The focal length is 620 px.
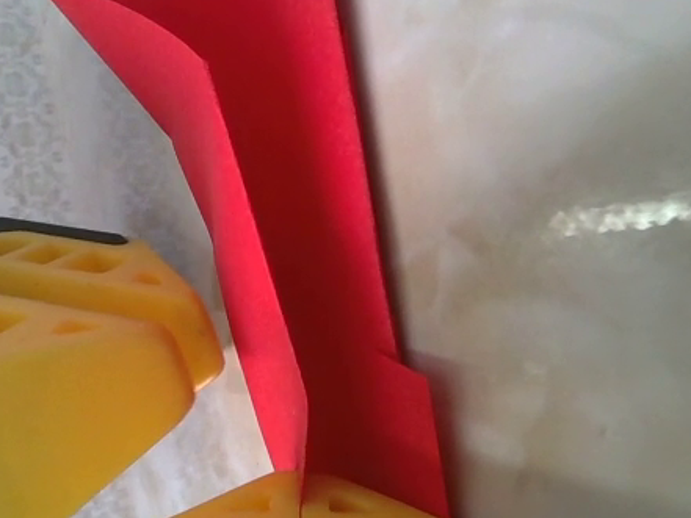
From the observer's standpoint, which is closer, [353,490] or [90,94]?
[353,490]

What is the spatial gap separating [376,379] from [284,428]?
0.023 meters

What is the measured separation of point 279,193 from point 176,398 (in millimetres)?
35

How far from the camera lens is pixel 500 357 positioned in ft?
0.217

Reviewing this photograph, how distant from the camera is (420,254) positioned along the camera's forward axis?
2.92 inches

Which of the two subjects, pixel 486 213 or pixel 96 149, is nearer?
pixel 486 213

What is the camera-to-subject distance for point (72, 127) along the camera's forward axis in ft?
0.684

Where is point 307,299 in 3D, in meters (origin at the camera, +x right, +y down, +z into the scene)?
(-0.006, 0.006, 0.089)

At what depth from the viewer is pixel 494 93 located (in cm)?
6.2

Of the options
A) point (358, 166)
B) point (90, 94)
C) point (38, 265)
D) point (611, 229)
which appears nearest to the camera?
point (611, 229)

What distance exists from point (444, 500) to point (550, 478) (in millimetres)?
17

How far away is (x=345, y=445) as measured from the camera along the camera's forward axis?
3.46 inches

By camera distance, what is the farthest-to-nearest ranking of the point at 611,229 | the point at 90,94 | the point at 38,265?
the point at 90,94
the point at 38,265
the point at 611,229

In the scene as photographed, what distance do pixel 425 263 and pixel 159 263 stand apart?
6.6cm

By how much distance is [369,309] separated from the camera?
81mm

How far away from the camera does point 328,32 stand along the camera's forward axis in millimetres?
78

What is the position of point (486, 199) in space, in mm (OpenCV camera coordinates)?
(14, -6, 65)

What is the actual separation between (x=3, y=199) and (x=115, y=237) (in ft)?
1.121

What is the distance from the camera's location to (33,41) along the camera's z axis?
0.242 meters

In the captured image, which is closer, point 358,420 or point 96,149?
point 358,420

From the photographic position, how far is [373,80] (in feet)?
0.250

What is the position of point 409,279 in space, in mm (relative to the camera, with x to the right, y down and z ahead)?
(8, 3, 76)

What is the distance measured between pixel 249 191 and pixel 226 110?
13mm
